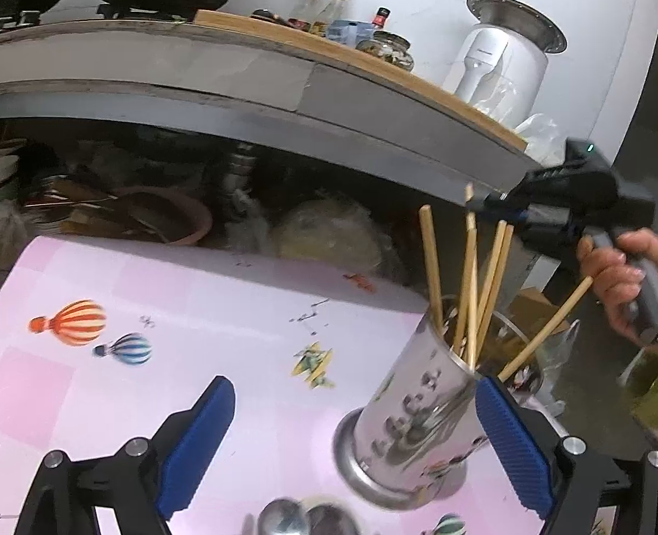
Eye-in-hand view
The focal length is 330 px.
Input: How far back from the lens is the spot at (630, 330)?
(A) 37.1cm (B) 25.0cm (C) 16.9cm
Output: C
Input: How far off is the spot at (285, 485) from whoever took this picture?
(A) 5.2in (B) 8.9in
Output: B
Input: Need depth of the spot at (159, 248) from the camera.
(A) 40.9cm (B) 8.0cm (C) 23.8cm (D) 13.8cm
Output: A
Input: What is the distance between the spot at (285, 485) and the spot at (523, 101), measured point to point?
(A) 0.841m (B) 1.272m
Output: A
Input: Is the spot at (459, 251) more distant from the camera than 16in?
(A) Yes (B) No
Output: A
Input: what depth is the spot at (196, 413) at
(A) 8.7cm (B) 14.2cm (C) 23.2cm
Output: A
